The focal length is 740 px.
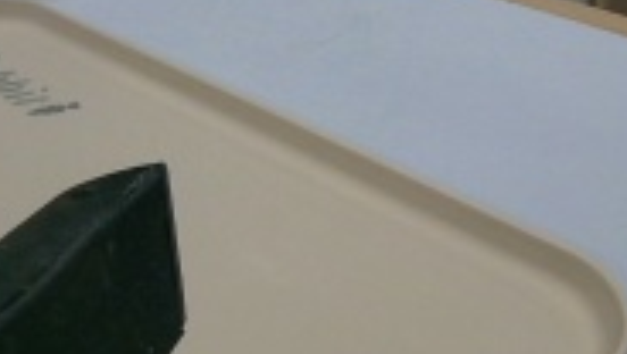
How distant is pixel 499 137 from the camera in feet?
1.018

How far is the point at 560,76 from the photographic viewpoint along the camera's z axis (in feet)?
1.197

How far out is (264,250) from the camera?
24.7 centimetres

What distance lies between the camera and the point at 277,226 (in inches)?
10.15

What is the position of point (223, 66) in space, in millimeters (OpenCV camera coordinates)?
(-42, -55, 377)

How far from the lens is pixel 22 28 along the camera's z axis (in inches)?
16.16

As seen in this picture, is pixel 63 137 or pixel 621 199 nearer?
pixel 621 199

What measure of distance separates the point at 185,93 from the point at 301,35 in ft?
0.326

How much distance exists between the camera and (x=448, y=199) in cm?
25.1

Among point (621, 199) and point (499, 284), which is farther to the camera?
point (621, 199)

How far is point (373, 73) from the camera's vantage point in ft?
1.207

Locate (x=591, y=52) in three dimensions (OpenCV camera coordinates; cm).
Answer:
(15.4, -6.9, 39.1)

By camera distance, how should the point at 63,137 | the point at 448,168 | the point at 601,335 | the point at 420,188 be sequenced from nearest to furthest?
the point at 601,335 < the point at 420,188 < the point at 448,168 < the point at 63,137

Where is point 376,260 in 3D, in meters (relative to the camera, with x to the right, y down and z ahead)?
(0.021, 0.027, 0.241)

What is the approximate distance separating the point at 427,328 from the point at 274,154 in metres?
0.110

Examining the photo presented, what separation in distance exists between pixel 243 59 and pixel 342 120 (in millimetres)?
83

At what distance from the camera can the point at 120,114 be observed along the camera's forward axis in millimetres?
330

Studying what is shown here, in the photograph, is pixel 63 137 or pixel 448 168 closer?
pixel 448 168

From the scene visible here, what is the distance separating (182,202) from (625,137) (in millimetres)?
186

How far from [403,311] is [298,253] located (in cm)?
4.3

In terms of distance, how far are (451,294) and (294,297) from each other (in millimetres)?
47

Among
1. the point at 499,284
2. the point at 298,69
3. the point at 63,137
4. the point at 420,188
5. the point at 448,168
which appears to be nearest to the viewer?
the point at 499,284

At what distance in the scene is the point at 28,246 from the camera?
7.5cm
